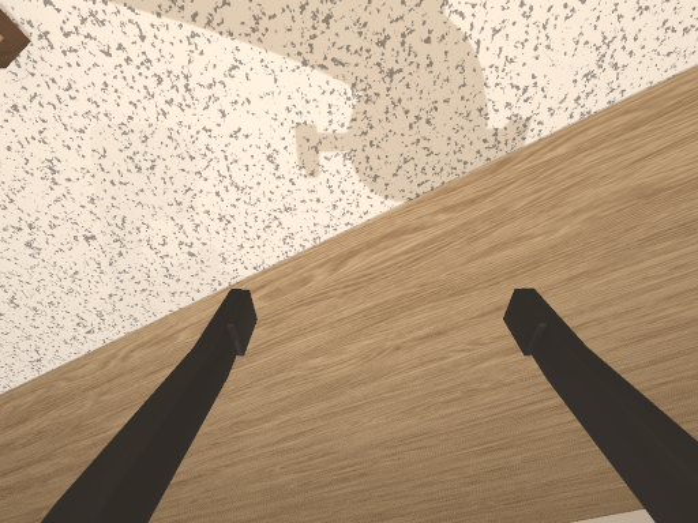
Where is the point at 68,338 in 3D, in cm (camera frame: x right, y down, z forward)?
(-27.5, 7.6, 29.0)

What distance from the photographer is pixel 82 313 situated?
0.273 m

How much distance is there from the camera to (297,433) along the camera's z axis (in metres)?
1.962

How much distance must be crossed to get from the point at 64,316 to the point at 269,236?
21.8cm

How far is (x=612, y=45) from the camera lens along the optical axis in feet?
0.567

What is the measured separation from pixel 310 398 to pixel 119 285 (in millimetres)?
1697

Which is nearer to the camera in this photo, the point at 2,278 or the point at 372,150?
the point at 372,150

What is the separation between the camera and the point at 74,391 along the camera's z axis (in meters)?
1.675

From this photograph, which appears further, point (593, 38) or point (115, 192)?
point (115, 192)

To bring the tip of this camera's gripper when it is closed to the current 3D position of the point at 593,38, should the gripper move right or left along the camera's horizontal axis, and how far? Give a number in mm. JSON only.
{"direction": "right", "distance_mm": 130}

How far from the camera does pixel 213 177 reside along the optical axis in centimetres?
20.9

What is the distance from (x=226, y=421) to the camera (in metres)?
1.868

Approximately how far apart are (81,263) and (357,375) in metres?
1.566

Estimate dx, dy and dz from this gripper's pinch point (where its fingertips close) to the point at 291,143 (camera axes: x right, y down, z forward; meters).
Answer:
(-0.051, -0.096, 0.085)

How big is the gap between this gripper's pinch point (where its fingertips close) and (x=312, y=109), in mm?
140

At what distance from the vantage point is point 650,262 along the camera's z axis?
4.201ft

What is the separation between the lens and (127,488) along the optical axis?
0.060 m

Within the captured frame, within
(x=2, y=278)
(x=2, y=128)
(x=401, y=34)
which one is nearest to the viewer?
(x=401, y=34)

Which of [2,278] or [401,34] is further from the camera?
[2,278]

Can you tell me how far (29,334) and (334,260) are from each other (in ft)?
3.256

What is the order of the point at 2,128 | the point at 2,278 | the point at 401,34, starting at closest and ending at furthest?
the point at 401,34 < the point at 2,128 < the point at 2,278

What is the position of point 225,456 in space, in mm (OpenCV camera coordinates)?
(-882, 1398, 2107)

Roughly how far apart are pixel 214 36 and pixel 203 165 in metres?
0.076

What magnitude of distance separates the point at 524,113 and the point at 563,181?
3.720ft

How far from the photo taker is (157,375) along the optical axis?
5.296 feet

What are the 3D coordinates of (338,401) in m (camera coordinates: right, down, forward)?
(-0.062, 0.842, 1.776)
